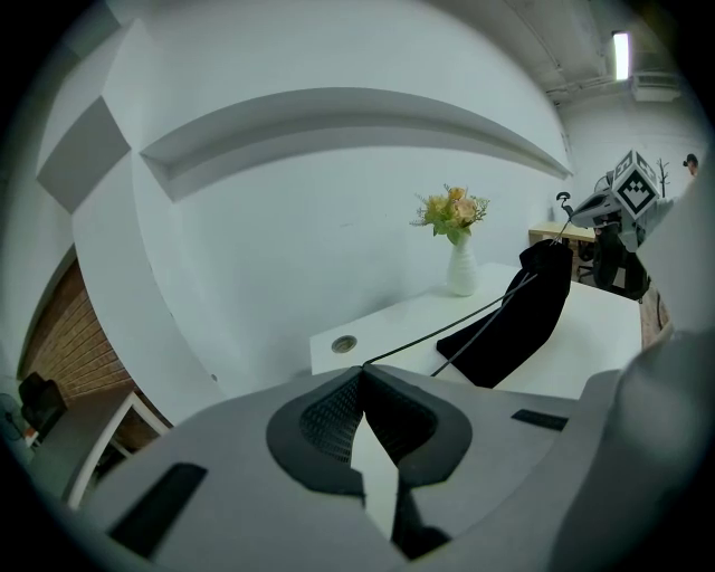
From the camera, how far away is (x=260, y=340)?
587mm

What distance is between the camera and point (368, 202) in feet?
1.983

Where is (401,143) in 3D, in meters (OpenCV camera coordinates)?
(0.183, -0.595, 0.584)

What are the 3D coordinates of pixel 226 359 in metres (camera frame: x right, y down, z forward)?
(-0.464, 0.266, 0.476)

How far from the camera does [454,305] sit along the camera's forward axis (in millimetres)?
441

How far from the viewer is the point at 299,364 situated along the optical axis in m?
0.666

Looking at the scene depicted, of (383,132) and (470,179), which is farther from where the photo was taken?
(470,179)

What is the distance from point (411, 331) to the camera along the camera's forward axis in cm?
39.7

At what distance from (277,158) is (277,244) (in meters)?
0.299

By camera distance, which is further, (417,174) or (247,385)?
(417,174)

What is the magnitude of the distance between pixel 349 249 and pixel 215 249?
1.561 ft

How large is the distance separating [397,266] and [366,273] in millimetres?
140

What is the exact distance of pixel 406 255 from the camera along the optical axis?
0.712m

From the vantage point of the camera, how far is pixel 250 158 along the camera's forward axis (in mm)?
430

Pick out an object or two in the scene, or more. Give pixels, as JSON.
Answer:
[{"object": "cord", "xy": [446, 327]}, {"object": "bag", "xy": [515, 317]}]

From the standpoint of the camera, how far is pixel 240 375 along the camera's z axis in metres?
0.515

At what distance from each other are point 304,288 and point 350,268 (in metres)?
0.187

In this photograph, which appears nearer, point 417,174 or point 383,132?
point 383,132
